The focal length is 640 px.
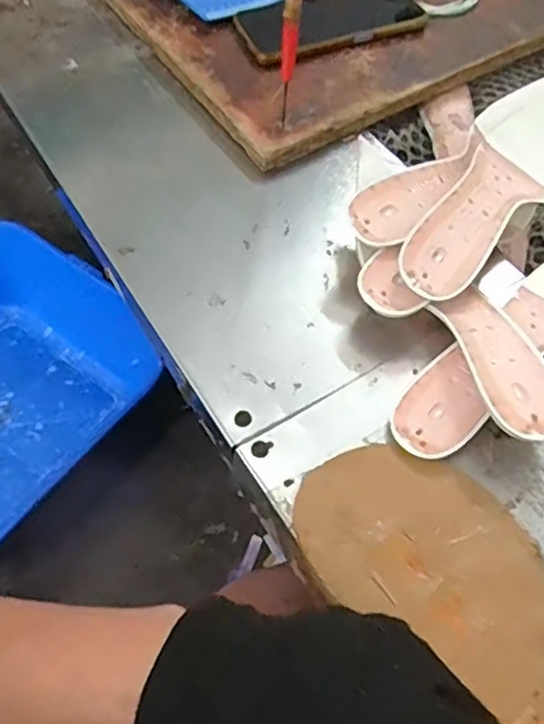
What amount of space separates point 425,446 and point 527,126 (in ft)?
0.81

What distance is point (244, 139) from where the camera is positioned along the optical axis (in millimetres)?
500

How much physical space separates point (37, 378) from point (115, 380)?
148mm

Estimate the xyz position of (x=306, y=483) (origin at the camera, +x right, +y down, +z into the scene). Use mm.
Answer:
(20, 69, 365)

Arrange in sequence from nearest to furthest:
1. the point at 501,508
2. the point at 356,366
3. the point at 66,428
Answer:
the point at 501,508 < the point at 356,366 < the point at 66,428

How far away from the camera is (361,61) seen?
53.9cm

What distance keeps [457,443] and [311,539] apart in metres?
0.10

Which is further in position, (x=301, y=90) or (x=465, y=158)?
(x=301, y=90)

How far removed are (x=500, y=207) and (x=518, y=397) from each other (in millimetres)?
136

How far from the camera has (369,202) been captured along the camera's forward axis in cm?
41.4

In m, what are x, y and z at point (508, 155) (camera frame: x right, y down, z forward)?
(0.169, -0.148, 0.448)

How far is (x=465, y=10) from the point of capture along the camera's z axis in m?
0.57

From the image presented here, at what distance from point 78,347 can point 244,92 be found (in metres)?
0.83

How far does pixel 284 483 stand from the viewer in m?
0.36

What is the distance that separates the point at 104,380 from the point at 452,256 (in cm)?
93.4

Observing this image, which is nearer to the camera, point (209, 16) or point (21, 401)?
point (209, 16)

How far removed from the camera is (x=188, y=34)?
55.5 centimetres

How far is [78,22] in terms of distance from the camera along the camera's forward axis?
0.60 meters

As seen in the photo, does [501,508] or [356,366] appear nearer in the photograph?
[501,508]

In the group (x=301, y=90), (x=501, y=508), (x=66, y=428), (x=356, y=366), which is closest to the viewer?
(x=501, y=508)

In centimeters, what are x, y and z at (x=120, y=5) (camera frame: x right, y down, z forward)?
(-14.2, -33.4, 59.2)

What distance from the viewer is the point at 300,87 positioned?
50.9 cm

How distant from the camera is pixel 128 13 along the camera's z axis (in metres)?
0.58
